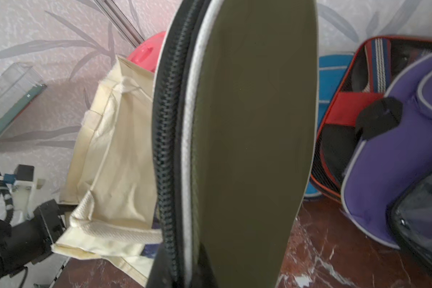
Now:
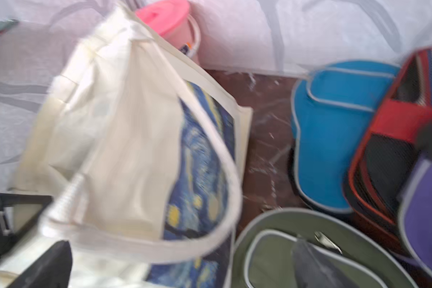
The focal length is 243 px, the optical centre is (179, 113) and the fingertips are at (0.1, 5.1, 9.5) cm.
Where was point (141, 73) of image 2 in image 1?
[135, 113]
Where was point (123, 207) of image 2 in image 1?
[121, 208]
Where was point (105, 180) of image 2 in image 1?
[105, 192]
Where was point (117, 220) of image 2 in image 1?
[117, 217]
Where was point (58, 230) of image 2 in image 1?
[78, 223]
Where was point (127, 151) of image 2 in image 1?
[119, 173]
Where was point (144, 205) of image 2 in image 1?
[136, 206]
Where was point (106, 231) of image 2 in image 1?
[108, 223]
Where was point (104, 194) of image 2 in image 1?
[105, 201]
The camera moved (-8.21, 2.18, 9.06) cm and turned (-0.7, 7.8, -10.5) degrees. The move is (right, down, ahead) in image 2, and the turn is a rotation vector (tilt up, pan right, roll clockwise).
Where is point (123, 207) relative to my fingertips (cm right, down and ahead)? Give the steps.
In image 1: (121, 208)
Lens distortion: small
Corrected for the turn = (121, 208) rotated by (0.7, -7.8, 10.5) degrees = (68, 193)
Disparity in x = 68 - 123 = -55 px
Pixels from centre = 68 - 179 = -111 px
Depth = (focal length * move right - pixels from centre * move ahead) / disparity = (243 * (-8.21) - (-111) * 9.06) / (-55) = (-1995.03 - (-1005.66)) / (-55) = -989.37 / (-55) = 18.0 cm
Right of the camera: about -4.2 cm
Down from the camera: about 6.5 cm
Offset = (right, down, depth) - fingertips = (-4.2, 6.5, 18.0) - (0.1, 5.1, 9.5) = (-4.3, 1.4, 8.5) cm
Between the fingers? no
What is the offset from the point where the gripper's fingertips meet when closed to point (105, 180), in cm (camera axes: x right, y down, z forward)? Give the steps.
In image 1: (105, 192)
Lens distortion: small
Corrected for the turn = (105, 192) rotated by (0.7, -7.8, 10.5) degrees = (54, 174)
Disparity in x = 54 - 105 = -51 px
Pixels from centre = 54 - 179 = -125 px
Depth = (focal length * move right - pixels from centre * move ahead) / disparity = (243 * (-8.21) - (-125) * 9.06) / (-51) = (-1995.03 - (-1132.5)) / (-51) = -862.53 / (-51) = 16.9 cm
Right of the camera: about -5.1 cm
Down from the camera: about 4.3 cm
Offset = (right, down, depth) - fingertips = (-5.1, 4.3, 16.9) - (0.1, 5.1, 9.5) = (-5.2, -0.8, 7.4) cm
Between the fingers? no
